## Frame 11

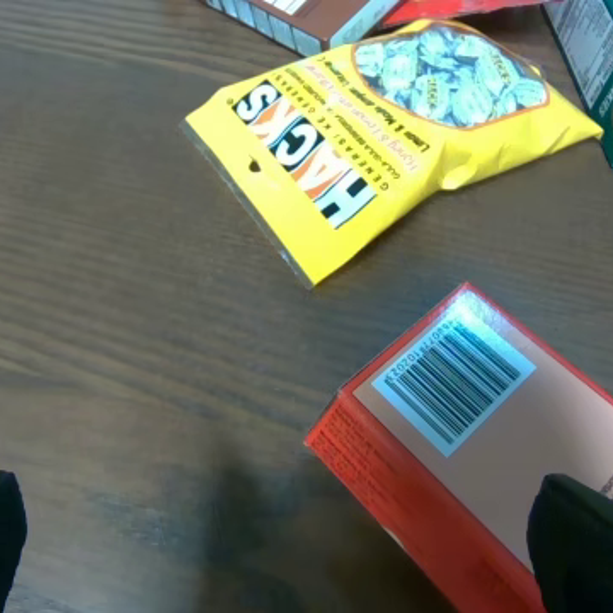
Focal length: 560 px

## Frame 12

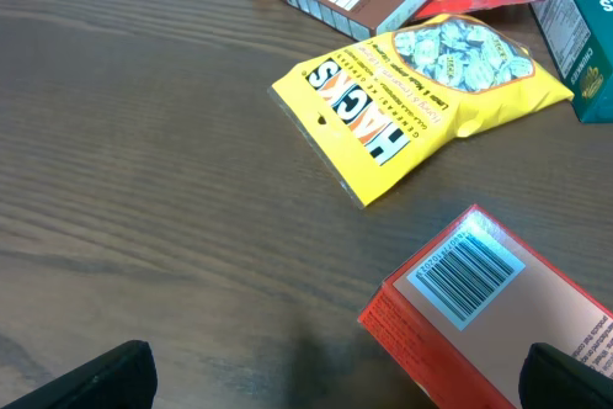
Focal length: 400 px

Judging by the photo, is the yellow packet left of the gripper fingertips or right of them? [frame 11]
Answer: right
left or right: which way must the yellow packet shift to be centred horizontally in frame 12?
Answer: left
